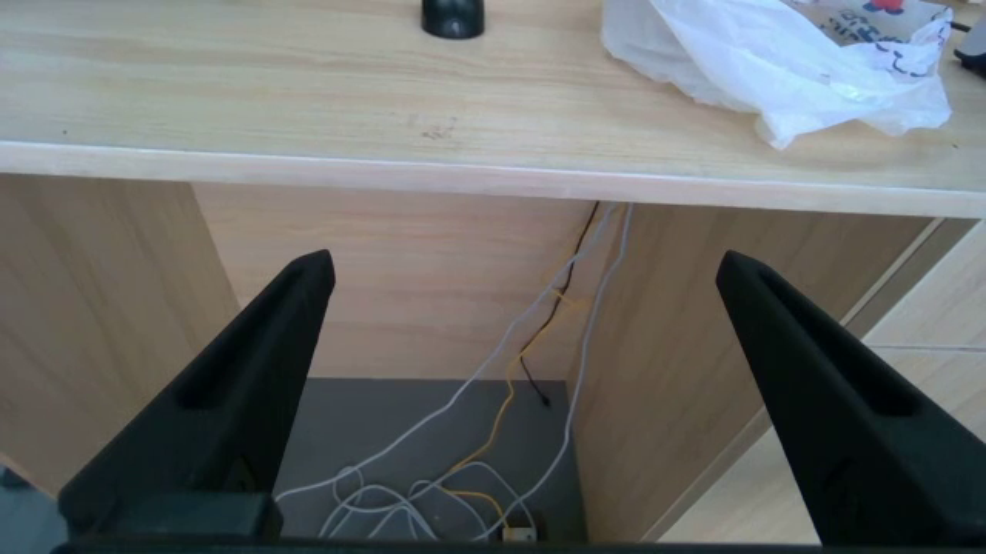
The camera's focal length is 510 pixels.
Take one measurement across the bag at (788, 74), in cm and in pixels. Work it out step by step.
Actual size ≈ 20.3 cm
Edges: (644, 74), (937, 74)
Size in pixels = 937 - 644 = 293 px
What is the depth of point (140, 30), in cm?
34.1
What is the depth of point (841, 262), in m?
0.404
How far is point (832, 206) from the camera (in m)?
0.305
